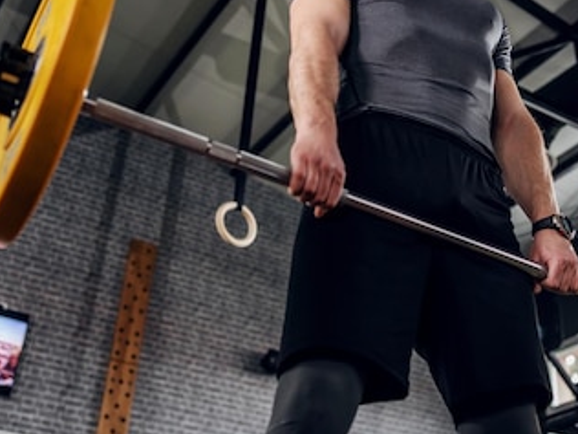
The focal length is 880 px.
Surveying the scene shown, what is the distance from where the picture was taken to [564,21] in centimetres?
575

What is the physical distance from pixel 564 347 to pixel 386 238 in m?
6.75

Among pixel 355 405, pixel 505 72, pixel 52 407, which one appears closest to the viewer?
pixel 355 405

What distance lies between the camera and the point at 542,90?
17.9ft

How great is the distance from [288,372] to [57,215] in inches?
212

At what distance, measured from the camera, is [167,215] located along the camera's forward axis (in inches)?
264

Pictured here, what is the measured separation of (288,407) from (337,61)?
1.65 ft

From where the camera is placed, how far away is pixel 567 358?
7.42 m

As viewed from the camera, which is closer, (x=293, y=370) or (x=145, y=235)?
(x=293, y=370)

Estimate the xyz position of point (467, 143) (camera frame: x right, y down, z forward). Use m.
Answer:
(0.26, -0.11, 1.27)

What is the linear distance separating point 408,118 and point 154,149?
5800 mm

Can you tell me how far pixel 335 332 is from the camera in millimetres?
1048

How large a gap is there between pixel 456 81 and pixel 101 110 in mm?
560

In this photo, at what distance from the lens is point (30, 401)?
18.6 ft

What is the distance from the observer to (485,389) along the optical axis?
3.67 ft

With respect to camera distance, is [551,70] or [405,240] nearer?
[405,240]

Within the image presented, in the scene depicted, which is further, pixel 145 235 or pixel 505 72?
pixel 145 235

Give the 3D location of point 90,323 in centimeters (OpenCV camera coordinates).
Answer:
(-132, 70, 608)

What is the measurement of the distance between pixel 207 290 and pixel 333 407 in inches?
222

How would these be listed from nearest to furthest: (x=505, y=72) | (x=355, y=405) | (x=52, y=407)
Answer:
(x=355, y=405) < (x=505, y=72) < (x=52, y=407)

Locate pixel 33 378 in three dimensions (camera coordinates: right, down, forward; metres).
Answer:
(-1.59, 1.00, 5.75)

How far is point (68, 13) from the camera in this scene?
35.8 inches

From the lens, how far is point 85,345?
600 cm
